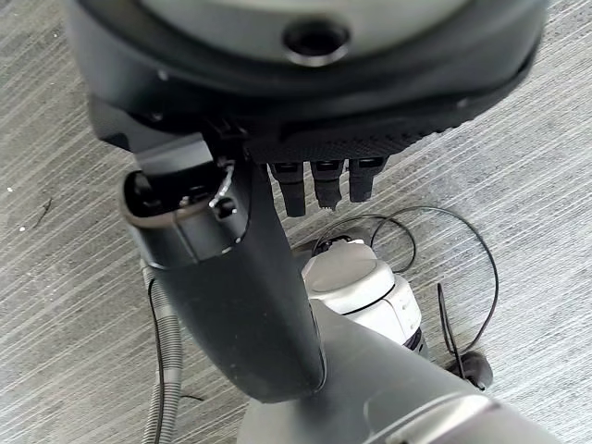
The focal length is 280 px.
- how about the point at x=401, y=410, is it farther than 70 millimetres from the camera
(yes/no)
- yes
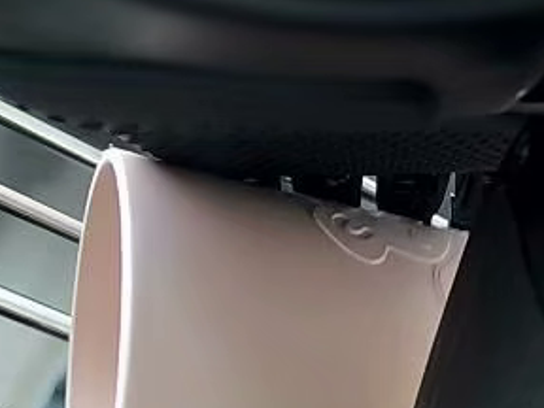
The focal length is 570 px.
- how about the point at x=510, y=76, is it farther than 100 millimetres from the camera
(yes/no)
- no
